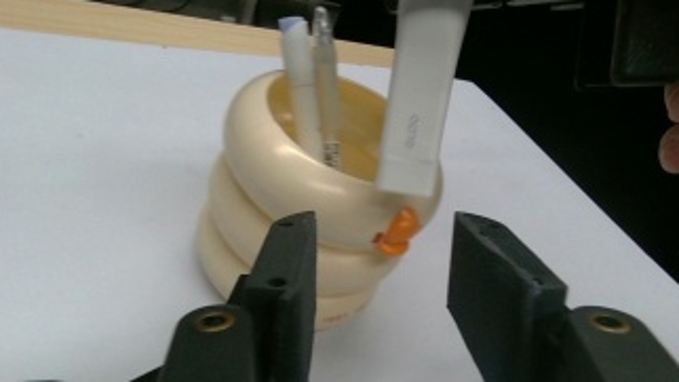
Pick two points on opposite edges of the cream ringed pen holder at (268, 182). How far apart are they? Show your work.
Physical size ~ 9.4 cm
Edges: (216, 165), (414, 232)
Apparent size = sqrt((414 - 216)**2 + (232 - 165)**2) = 209 px
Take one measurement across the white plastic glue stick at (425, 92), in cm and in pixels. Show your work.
Physical size ~ 1.9 cm
Edges: (390, 87), (447, 95)
Apparent size = sqrt((447 - 390)**2 + (95 - 87)**2) = 58 px
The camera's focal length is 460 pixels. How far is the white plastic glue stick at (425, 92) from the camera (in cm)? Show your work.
Distance from the camera = focal length * physical size / apparent size = 460 * 1.9 / 58 = 15.1 cm
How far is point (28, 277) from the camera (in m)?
0.201
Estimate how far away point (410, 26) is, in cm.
14.2
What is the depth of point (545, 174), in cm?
50.1
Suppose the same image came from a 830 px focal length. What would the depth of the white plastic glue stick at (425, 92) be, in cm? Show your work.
Distance from the camera = focal length * physical size / apparent size = 830 * 1.9 / 58 = 27.2 cm
